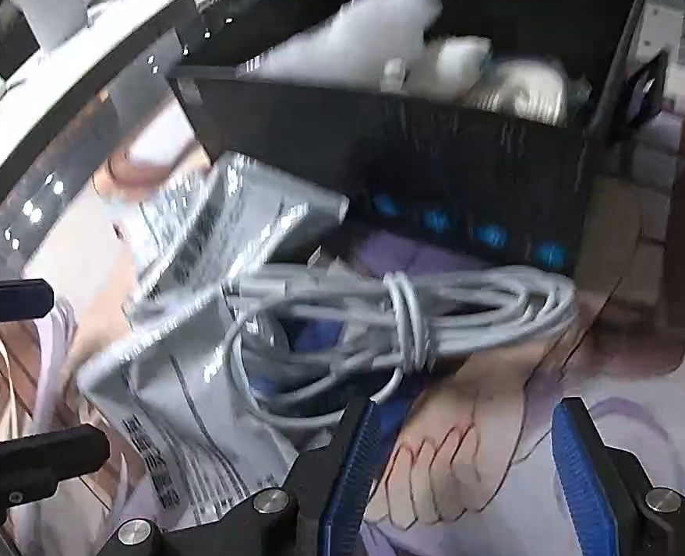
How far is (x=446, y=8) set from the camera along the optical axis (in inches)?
8.19

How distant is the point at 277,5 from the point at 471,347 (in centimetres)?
19.5

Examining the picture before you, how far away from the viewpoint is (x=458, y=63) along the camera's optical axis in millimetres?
193

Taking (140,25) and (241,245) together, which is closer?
(241,245)

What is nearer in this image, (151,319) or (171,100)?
(151,319)

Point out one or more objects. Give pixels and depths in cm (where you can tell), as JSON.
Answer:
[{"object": "printed mat", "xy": [506, 533], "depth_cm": 12.1}, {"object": "black box", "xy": [412, 136], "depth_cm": 13.9}, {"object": "bundled white cable", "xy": [397, 331]}]

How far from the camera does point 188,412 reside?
14.2 cm

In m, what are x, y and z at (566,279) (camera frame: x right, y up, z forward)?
(0.077, 0.000, 0.153)

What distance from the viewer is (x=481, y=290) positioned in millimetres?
156

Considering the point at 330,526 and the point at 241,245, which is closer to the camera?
the point at 330,526

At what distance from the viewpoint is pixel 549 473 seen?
5.00 inches

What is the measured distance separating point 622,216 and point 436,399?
10.7 cm

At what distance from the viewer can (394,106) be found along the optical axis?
0.132m

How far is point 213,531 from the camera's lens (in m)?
0.078

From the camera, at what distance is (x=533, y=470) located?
12.9cm

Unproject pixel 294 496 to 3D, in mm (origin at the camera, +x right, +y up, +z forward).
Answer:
(-10, -39, 80)

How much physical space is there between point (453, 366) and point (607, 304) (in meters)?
0.060

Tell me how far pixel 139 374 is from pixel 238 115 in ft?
0.333
